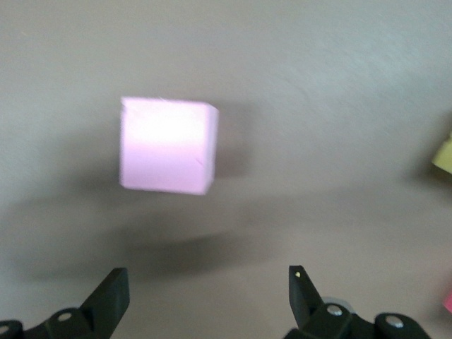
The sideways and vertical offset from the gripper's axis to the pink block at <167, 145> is 3 cm to the left and 7 cm up.
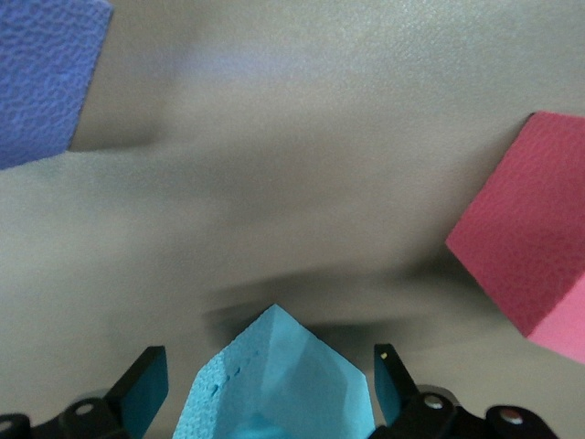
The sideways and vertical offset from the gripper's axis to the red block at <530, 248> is 8 cm to the right and 6 cm up.
